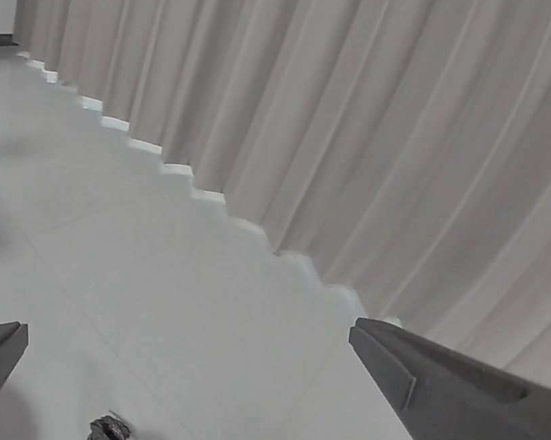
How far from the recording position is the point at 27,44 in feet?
5.415

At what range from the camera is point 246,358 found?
868mm

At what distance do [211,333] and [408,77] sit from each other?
0.857 metres

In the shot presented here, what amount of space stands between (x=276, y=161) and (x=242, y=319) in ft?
1.706

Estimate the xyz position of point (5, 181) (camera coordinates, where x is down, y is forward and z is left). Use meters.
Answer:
(-0.098, 0.905, 0.865)

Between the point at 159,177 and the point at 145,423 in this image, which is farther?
the point at 159,177

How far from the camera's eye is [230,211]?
1298 mm

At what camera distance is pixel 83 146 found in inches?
49.38

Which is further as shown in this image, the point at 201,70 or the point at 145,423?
the point at 201,70

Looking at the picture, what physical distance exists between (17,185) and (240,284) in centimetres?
79.1

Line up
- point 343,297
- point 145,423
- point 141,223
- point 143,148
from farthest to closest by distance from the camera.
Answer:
point 143,148 > point 343,297 > point 141,223 > point 145,423

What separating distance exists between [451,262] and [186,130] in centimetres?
103.3

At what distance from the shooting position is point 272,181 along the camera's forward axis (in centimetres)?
121.4

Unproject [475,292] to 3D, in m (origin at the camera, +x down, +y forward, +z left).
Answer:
(0.219, 0.988, -0.580)

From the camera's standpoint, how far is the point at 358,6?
90.8 cm

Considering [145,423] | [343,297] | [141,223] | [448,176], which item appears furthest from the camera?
[343,297]

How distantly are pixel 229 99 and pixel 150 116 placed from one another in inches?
17.62

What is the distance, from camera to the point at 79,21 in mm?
1370

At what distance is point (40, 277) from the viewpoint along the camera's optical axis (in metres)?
0.747

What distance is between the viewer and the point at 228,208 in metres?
1.313

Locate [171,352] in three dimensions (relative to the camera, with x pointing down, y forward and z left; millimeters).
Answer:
(319, 789, 231)

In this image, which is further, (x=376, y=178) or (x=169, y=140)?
(x=169, y=140)

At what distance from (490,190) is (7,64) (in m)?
2.403
